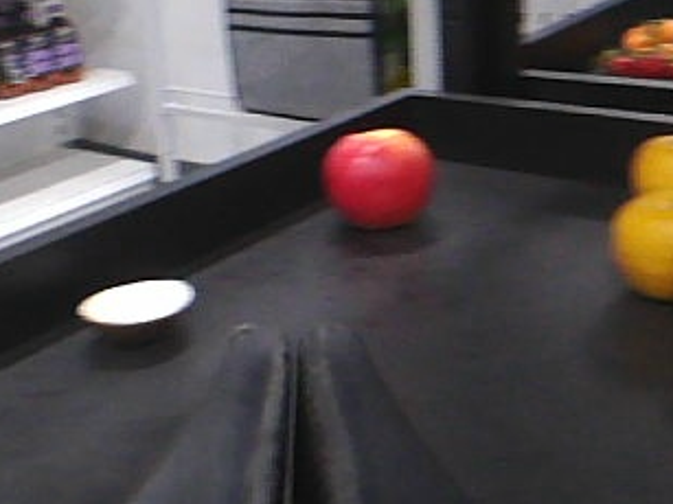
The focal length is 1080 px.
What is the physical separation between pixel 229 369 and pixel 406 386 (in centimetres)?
62.5

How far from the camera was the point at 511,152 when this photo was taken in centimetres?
110.0

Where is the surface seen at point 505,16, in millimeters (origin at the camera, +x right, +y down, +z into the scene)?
(179, -250, 1140)

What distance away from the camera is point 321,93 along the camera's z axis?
7.338 feet

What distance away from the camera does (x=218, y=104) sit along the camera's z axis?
8.498ft

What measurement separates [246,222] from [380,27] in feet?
3.924

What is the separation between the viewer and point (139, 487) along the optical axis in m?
0.635

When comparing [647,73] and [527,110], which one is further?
[647,73]

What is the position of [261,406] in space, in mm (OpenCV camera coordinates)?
(-7, 14, 98)

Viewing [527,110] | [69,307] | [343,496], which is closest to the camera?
[343,496]

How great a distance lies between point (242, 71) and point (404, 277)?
61.77 inches

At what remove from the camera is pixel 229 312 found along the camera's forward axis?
84.4 centimetres

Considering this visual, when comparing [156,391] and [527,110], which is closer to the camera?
[156,391]

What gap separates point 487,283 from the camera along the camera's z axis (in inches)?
33.87

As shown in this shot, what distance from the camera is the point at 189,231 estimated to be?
92.7cm

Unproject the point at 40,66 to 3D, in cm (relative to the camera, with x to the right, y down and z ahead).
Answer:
(-77.5, -48.2, 277.8)

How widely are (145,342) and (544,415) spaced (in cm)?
29.3

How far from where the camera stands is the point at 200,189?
0.931 meters

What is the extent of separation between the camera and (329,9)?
2139mm

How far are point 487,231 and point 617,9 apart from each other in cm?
68.2

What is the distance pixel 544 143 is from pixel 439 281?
272mm

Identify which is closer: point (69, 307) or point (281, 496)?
point (281, 496)

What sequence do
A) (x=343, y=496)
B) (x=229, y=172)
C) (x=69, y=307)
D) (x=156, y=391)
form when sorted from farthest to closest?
(x=229, y=172)
(x=69, y=307)
(x=156, y=391)
(x=343, y=496)
